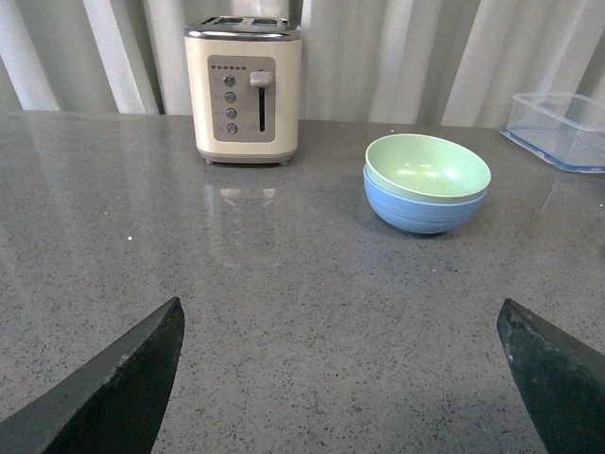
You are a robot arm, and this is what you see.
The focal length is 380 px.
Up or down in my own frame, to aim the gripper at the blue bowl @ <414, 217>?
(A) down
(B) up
A
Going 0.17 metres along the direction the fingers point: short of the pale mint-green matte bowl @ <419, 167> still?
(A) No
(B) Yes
B
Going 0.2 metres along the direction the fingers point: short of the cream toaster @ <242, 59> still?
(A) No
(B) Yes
B
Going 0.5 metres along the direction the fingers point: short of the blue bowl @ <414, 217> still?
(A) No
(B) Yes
A
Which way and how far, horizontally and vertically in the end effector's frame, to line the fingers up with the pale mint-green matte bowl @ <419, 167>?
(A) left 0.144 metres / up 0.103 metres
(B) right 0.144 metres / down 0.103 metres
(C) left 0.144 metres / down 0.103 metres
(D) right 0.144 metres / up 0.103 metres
B
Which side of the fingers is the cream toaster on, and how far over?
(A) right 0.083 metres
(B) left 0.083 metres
B
